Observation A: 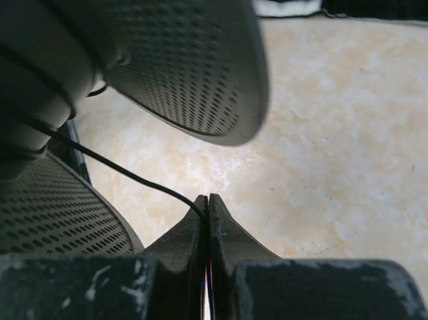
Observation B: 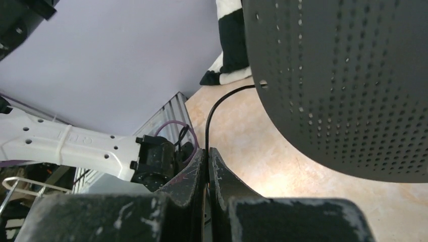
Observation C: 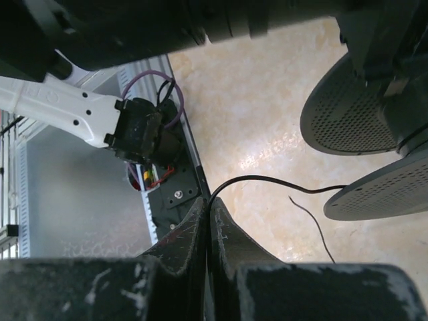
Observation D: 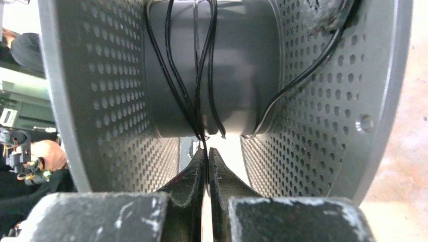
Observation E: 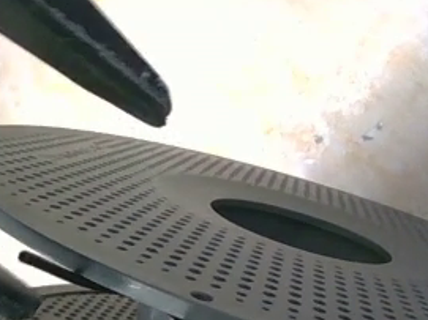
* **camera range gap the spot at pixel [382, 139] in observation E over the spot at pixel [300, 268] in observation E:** 6 inches
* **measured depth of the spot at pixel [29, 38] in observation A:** 4 inches
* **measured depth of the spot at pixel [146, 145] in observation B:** 15 inches
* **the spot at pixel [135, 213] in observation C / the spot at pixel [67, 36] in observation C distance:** 18 inches
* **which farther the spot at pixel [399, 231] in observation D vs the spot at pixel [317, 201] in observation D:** the spot at pixel [399, 231] in observation D
